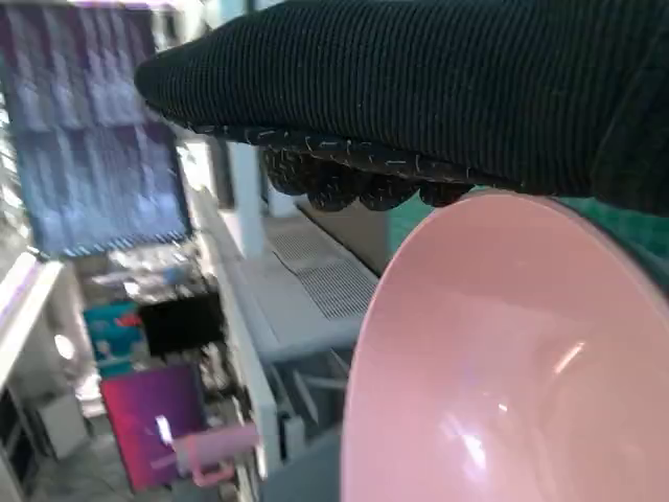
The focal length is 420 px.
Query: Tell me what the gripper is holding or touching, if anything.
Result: The black gloved gripper is touching the rim of a pink bowl.
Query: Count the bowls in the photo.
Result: There is one bowl in the photo.
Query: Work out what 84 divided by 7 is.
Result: It is 12.
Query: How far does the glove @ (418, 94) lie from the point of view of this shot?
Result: Around 59 mm
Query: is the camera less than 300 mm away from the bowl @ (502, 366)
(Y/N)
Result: Y
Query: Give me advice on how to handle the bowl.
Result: Grip it gently but securely by the rim and keep it level so that nothing inside spills.
